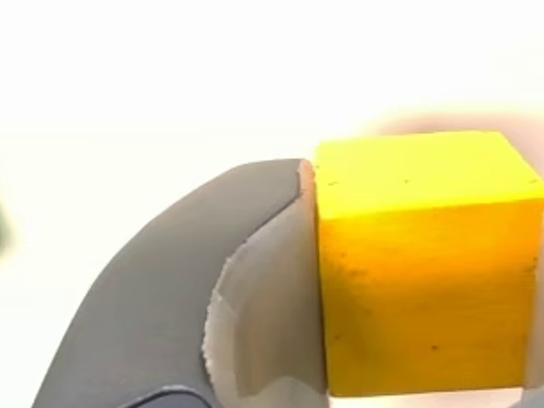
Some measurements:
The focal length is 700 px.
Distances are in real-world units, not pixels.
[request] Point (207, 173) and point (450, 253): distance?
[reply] 0.133 m.
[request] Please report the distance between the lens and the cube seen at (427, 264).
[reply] 0.108 m.
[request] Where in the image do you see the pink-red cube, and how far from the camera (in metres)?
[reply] There isn't a pink-red cube in this view.
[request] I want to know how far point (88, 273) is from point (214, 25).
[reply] 0.095 m.
